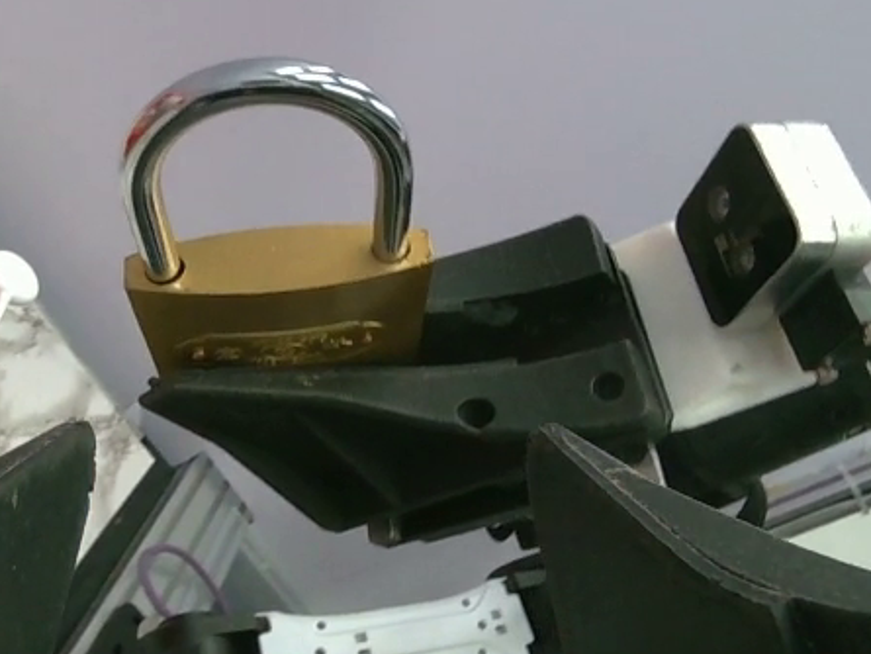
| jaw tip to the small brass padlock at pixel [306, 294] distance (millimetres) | 35 |
